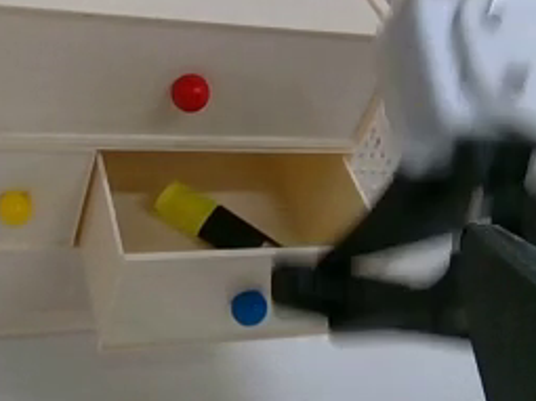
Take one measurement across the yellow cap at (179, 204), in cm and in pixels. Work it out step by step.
Physical size ≈ 3.0 cm
Edge pixels: (163, 193), (205, 221)
Apparent size = √((205 - 163)² + (221 - 193)²) = 50 px
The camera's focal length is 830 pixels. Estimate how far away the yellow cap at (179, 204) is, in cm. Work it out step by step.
Depth = focal length · physical size / apparent size = 830 · 3.0 / 50 = 49.8 cm
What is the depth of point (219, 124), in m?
0.435
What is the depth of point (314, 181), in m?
0.505
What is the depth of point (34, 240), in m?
0.453
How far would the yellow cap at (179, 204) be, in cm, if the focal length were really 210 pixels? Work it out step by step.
Depth = focal length · physical size / apparent size = 210 · 3.0 / 50 = 12.6 cm
